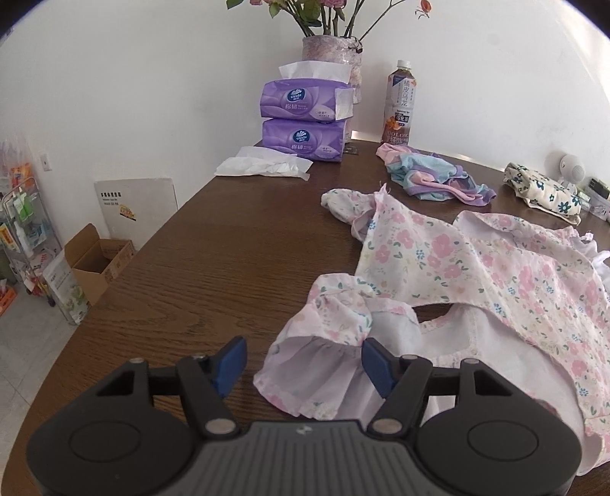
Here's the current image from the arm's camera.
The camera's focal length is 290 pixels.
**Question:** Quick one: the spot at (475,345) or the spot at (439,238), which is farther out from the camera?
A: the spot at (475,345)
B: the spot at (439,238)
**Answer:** B

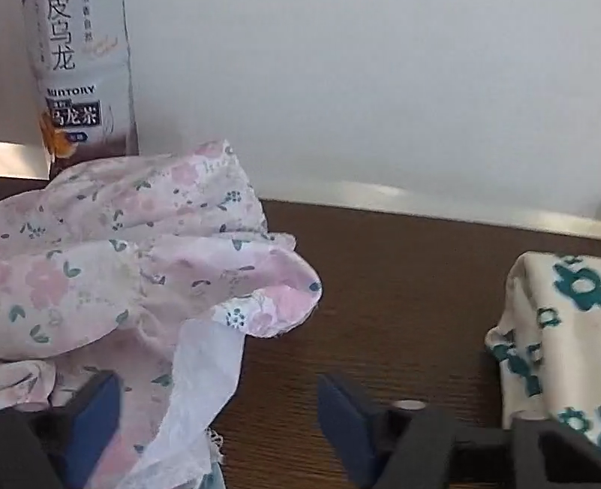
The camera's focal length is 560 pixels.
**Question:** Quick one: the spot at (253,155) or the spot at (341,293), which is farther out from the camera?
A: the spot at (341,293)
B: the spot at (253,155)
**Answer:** B

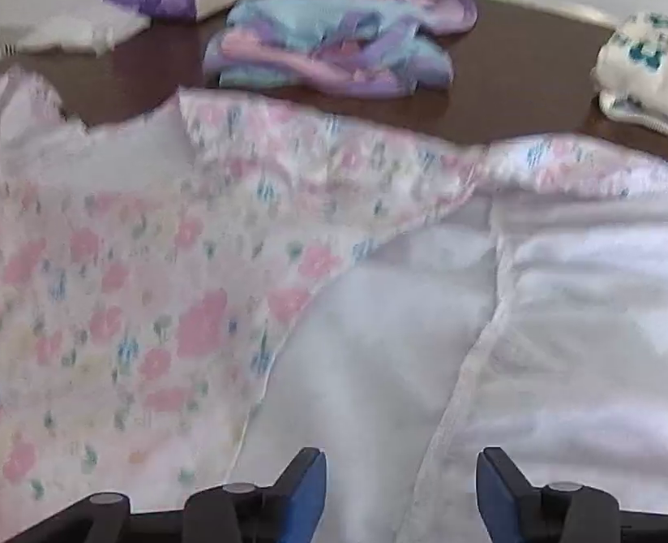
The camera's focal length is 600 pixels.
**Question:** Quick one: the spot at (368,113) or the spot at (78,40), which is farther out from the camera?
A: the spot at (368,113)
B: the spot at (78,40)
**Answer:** B

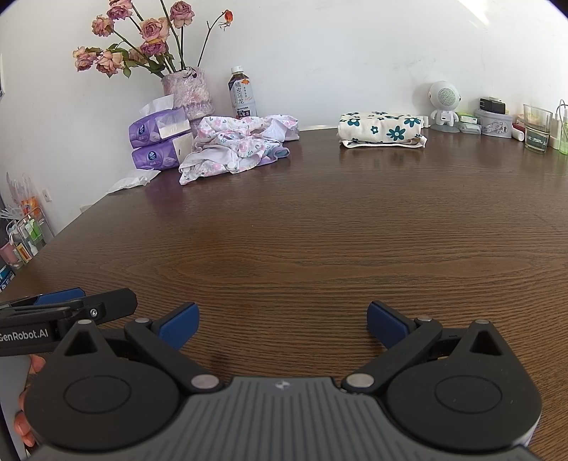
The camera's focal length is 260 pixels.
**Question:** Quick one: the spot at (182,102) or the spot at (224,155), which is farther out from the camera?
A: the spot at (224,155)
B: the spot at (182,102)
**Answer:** B

